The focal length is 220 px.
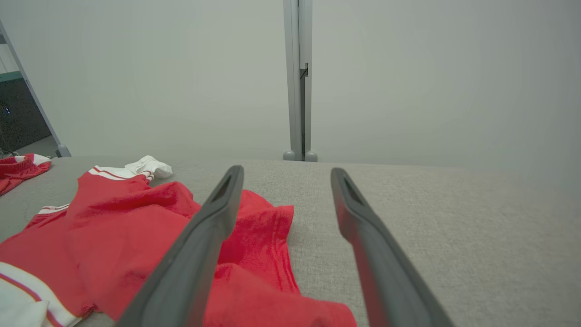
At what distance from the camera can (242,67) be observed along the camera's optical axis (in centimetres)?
60.4

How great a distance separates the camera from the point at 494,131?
564 millimetres

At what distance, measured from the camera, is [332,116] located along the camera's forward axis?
0.63 meters

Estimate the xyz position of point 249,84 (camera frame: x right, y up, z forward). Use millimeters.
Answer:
(-112, 215, 623)

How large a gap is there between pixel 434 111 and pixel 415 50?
16.4cm

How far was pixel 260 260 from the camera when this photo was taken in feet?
0.66

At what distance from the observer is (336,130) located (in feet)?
2.12

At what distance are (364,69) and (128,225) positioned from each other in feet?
1.87

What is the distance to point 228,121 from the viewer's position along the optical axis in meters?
0.69

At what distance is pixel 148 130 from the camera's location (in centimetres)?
75.8

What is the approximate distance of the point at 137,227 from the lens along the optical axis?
219 mm

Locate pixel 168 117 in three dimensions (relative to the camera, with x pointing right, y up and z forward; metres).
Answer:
(-0.397, 0.141, 0.721)

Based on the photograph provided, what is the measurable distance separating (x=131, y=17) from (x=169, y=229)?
673mm

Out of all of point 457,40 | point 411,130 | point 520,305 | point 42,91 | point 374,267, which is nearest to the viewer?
point 374,267

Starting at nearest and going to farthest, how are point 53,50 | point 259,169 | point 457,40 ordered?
point 259,169 < point 457,40 < point 53,50

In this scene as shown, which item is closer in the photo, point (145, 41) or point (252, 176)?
point (252, 176)

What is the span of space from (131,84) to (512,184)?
0.95 m

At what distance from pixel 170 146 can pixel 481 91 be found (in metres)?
0.94

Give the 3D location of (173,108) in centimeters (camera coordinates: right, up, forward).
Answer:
(-37.1, 16.6, 70.2)

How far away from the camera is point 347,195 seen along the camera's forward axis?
0.294ft

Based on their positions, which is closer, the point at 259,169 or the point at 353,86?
the point at 259,169

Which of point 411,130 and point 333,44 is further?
point 411,130

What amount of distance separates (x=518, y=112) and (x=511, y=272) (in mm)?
556
